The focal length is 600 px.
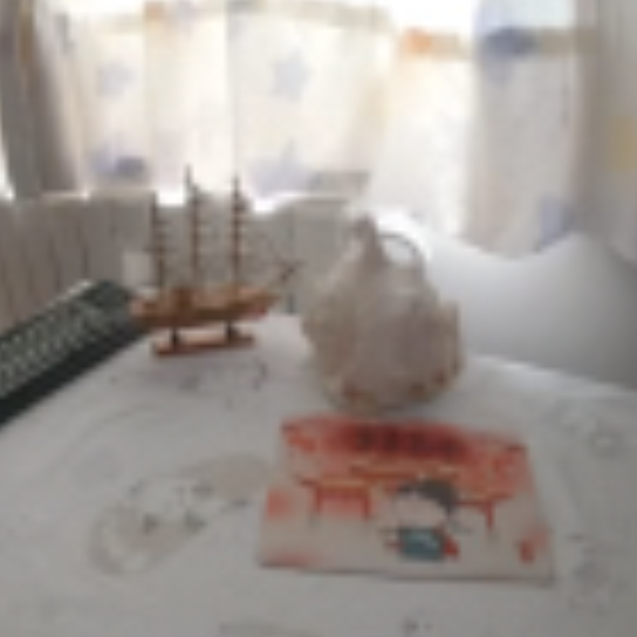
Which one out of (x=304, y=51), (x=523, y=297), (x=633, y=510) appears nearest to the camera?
(x=633, y=510)

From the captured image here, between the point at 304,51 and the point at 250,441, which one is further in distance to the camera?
the point at 304,51

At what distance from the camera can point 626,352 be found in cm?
92.0

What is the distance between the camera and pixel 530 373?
743 millimetres

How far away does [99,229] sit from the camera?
3.421 ft

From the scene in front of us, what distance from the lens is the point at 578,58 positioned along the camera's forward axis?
737 mm

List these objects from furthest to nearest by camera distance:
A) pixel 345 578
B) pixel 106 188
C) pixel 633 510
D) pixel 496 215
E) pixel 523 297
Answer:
pixel 106 188 → pixel 523 297 → pixel 496 215 → pixel 633 510 → pixel 345 578

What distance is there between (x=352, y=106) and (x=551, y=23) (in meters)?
0.34

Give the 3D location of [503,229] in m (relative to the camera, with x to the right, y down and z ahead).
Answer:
(0.250, -0.128, 0.785)

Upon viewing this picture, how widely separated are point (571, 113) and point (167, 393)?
0.66 meters

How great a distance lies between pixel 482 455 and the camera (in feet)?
1.95

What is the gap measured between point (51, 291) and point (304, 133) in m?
0.62

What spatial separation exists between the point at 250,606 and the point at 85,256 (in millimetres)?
845

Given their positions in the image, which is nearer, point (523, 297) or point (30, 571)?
point (30, 571)

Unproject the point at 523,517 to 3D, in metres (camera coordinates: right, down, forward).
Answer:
(0.197, 0.177, 0.519)

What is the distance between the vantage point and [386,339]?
62.6 cm

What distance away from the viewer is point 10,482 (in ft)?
1.70

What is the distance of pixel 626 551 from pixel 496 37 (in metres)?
0.62

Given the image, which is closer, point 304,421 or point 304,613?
point 304,613

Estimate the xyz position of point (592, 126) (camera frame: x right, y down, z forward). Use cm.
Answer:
(40.2, -30.1, 78.8)

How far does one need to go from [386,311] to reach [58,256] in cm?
76.4

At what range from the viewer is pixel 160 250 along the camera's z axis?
26.06 inches

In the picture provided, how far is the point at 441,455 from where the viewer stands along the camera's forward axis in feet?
1.94
